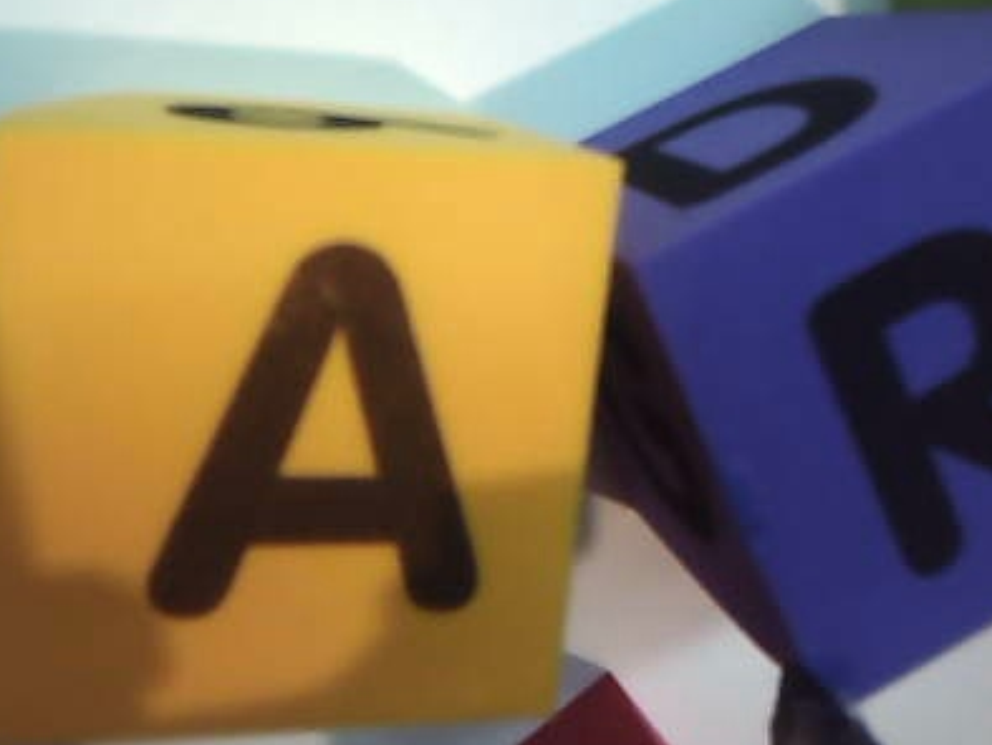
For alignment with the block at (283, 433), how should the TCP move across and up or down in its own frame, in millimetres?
6 left / 22 up
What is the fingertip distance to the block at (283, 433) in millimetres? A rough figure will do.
24
